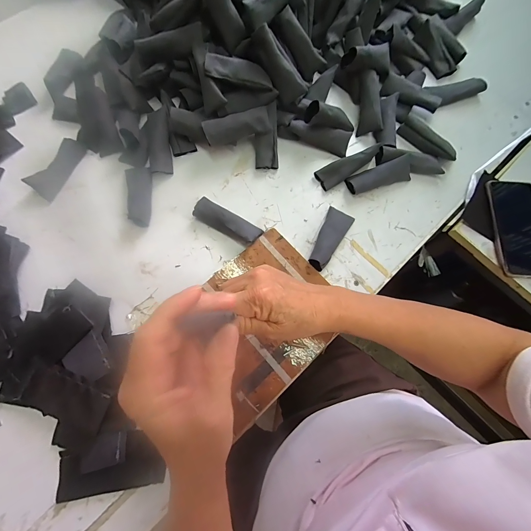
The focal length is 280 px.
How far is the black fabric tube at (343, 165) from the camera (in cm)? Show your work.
Edges: (317, 180), (381, 145)
Actual size ~ 11.7 cm
Apparent size = sqrt((381 - 317)**2 + (180 - 145)**2) = 73 px
Distance = focal length * actual size / apparent size = 280 * 11.7 / 73 = 44.9 cm
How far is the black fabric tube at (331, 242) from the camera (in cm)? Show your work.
Edges: (342, 212), (313, 267)
Actual size ~ 9.5 cm
Apparent size = sqrt((342 - 313)**2 + (267 - 212)**2) = 62 px
Distance = focal length * actual size / apparent size = 280 * 9.5 / 62 = 42.9 cm
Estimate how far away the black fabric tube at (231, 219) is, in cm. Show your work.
Edges: (195, 204), (256, 239)
Actual size ~ 10.6 cm
Apparent size = sqrt((256 - 195)**2 + (239 - 204)**2) = 70 px
Distance = focal length * actual size / apparent size = 280 * 10.6 / 70 = 42.4 cm
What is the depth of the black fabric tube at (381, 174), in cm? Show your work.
Edges: (347, 187), (411, 160)
Actual size ~ 11.1 cm
Apparent size = sqrt((411 - 347)**2 + (187 - 160)**2) = 69 px
Distance = focal length * actual size / apparent size = 280 * 11.1 / 69 = 45.0 cm
